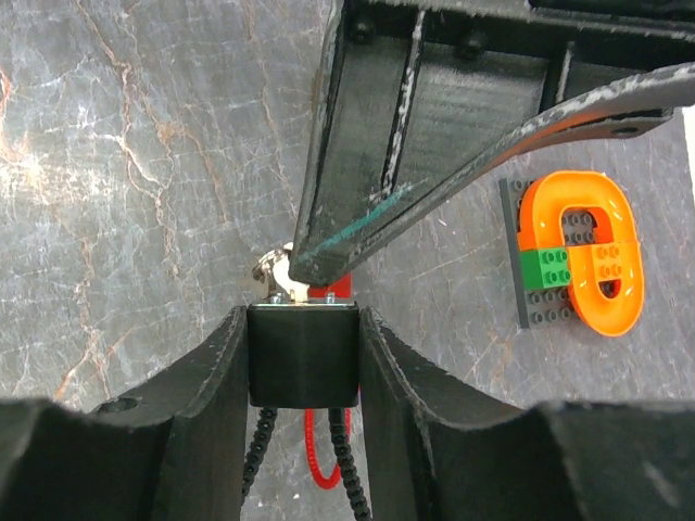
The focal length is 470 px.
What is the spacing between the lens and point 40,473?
34 mm

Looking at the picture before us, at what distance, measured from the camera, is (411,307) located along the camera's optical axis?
1.161 feet

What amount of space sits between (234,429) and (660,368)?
51.1 cm

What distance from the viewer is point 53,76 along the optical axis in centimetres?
25.9

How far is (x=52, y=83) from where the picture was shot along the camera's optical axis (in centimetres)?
25.9

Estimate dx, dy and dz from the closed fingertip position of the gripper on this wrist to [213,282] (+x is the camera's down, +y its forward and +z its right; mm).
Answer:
(-3, 139, -71)

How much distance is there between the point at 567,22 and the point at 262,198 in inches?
8.81

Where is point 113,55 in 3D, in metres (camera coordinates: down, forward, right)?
(-0.126, 0.277, -0.144)

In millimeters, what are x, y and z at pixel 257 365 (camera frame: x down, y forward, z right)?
(30, 134, -26)

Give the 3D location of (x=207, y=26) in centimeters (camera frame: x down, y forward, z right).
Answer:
(-15.7, 30.8, -9.4)

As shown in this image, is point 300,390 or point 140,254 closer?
point 300,390

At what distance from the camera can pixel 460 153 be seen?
133 mm

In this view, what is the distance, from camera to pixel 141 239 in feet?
0.889

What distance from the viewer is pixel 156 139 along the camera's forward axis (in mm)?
282

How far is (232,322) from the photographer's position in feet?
0.404

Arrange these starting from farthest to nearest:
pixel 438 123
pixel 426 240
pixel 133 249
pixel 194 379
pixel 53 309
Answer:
pixel 426 240 > pixel 133 249 > pixel 53 309 > pixel 438 123 > pixel 194 379

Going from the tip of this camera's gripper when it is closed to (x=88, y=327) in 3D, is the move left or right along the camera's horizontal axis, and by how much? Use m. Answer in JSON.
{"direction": "left", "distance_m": 0.132}

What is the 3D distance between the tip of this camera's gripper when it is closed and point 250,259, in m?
0.161

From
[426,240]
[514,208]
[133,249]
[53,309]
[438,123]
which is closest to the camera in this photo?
[438,123]

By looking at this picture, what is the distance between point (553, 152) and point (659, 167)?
0.536ft

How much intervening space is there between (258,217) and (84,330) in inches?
4.91

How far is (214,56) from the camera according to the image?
0.307 metres

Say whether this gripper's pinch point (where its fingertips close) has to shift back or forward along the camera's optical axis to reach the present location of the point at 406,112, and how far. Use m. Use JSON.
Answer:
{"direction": "back", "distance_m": 0.020}

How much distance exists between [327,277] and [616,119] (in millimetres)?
95

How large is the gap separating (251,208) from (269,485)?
0.577 ft

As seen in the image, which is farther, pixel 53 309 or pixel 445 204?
pixel 445 204

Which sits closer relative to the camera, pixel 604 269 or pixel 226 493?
pixel 226 493
